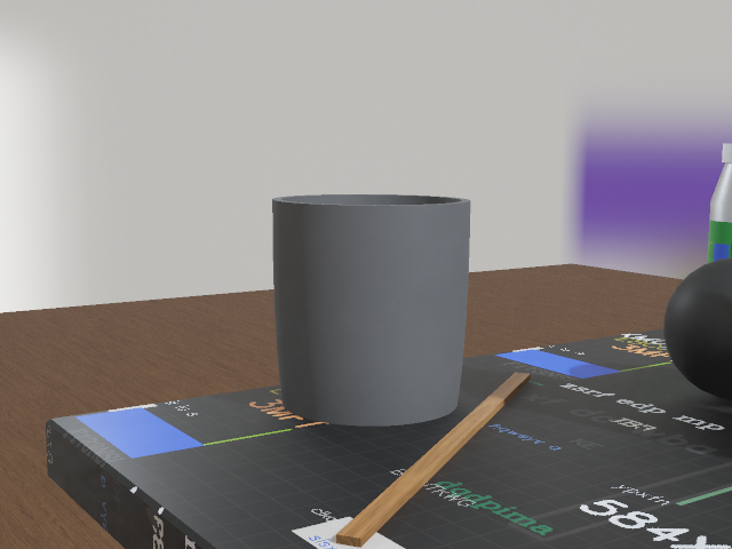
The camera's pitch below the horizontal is 8°.
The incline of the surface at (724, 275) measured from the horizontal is 35°.
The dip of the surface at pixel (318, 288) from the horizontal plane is 89°.
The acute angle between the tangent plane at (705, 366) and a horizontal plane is 64°.
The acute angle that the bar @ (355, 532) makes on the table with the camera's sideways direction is 68°.
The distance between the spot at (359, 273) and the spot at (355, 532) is 14.8 centimeters.
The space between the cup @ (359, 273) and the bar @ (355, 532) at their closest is 1.1 centimeters.
